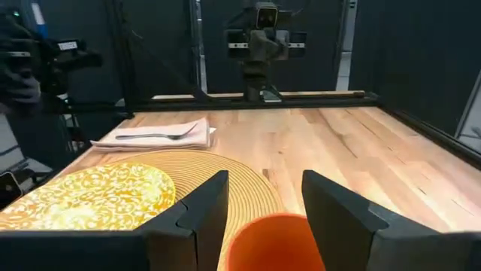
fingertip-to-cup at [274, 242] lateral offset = 0.5 inches right
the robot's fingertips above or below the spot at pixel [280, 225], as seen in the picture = above
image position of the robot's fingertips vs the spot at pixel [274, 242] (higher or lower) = higher
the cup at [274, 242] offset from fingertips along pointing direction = 2.0 inches
